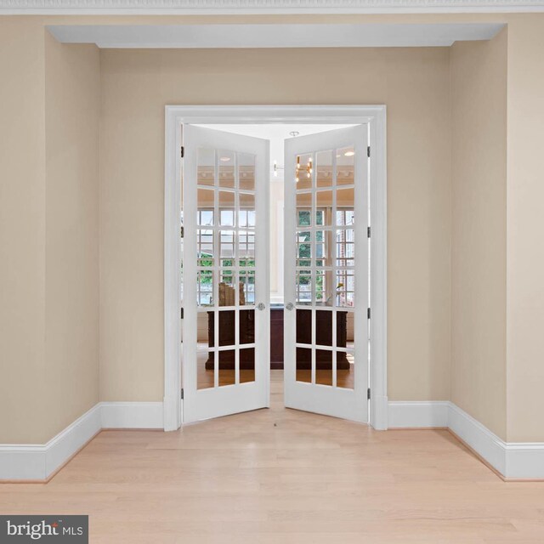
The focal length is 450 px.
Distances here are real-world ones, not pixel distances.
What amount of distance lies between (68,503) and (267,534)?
1048mm

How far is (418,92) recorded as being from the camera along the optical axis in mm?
3371

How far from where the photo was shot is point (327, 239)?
3.65 meters

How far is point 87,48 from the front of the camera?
3.15m

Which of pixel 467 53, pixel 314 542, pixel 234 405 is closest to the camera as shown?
pixel 314 542

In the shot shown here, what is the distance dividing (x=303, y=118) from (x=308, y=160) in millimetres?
419

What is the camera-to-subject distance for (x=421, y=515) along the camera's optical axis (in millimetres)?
2209

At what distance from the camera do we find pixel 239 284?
12.3ft

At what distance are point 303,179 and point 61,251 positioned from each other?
6.31 ft

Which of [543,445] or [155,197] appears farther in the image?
[155,197]

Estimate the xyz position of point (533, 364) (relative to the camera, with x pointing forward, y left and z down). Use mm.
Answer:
(2602, -1497, 528)

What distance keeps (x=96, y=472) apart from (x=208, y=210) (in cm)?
199

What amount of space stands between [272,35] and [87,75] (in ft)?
4.45

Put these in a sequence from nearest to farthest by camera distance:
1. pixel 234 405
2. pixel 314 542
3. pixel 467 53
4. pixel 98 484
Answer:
pixel 314 542, pixel 98 484, pixel 467 53, pixel 234 405

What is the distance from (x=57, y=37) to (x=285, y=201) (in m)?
1.95

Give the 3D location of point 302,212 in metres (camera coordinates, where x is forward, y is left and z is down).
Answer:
(3.76, -0.25, -0.49)

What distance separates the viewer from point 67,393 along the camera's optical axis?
2.88 metres

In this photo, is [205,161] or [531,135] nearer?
[531,135]

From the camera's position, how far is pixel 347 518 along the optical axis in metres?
2.17

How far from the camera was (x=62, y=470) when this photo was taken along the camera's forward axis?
2.71 metres

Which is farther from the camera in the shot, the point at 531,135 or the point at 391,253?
the point at 391,253

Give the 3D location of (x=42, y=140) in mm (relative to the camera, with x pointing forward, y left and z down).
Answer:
(2576, 1304, -745)

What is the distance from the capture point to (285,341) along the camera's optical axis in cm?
386
